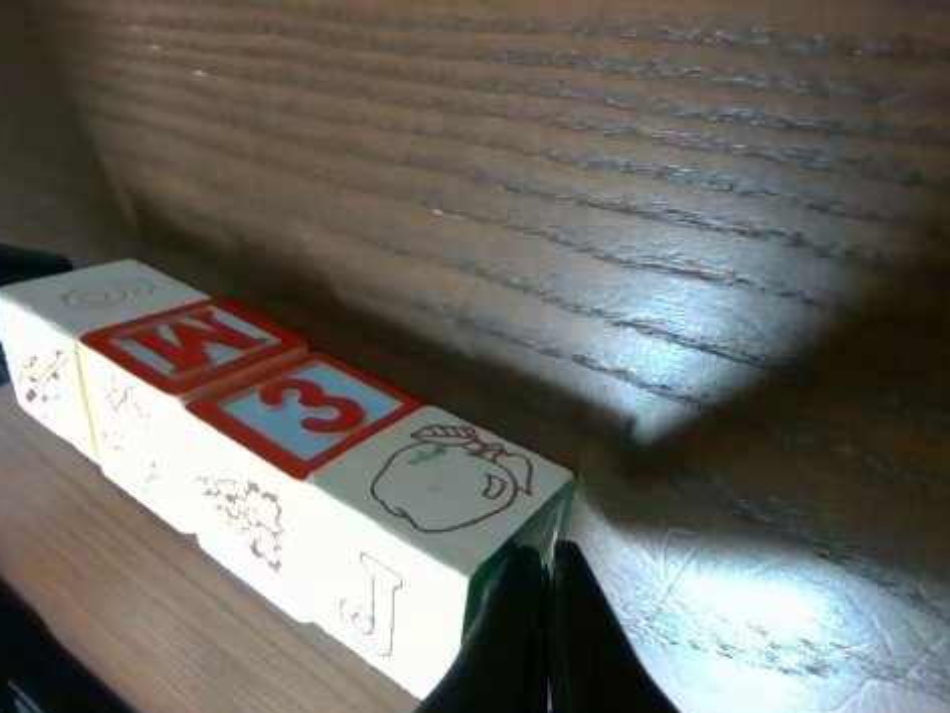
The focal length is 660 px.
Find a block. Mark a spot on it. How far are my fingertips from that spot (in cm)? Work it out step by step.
Where the fingertips would meet: pixel (532, 599), depth ~ 9.5 cm
Block: pixel (49, 309), depth ~ 12.4 cm
Forward = object depth - fingertip depth = 12.4 - 9.5 = 2.9 cm
Right of the fingertips ~ -9.3 cm
Down from the fingertips ~ -4.5 cm
Straight-line distance = sqrt(forward**2 + right**2 + down**2) = sqrt(2.9**2 + (-9.3)**2 + (-4.5)**2) = 10.7 cm
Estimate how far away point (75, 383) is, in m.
0.121
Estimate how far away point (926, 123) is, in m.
0.065
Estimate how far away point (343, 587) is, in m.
0.096
